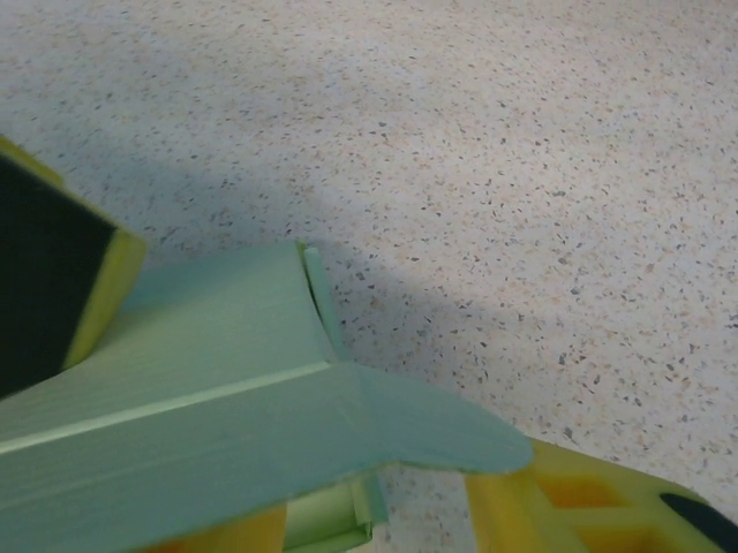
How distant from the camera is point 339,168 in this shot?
0.25 m

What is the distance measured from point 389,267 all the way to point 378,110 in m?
0.11

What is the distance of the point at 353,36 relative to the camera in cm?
31.4

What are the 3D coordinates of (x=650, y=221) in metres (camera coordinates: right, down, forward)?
(0.149, -0.032, 0.238)

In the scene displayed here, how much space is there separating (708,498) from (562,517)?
0.532ft

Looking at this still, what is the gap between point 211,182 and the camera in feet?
0.80

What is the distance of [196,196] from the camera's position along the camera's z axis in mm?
239

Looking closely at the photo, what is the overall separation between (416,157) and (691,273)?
0.503ft

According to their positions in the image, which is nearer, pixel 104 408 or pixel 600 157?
pixel 104 408

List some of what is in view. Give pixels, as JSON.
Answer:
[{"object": "box", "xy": [197, 393]}]

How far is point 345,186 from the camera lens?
24.5 cm

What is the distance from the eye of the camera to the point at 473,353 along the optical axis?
199 mm

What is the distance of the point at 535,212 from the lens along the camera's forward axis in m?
0.24

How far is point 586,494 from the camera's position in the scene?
7.2cm

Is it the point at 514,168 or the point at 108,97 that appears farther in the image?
the point at 108,97

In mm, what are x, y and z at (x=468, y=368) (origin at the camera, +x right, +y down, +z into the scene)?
(42, 38, 195)

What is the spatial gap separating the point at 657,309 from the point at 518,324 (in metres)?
0.07

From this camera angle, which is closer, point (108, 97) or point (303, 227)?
point (303, 227)
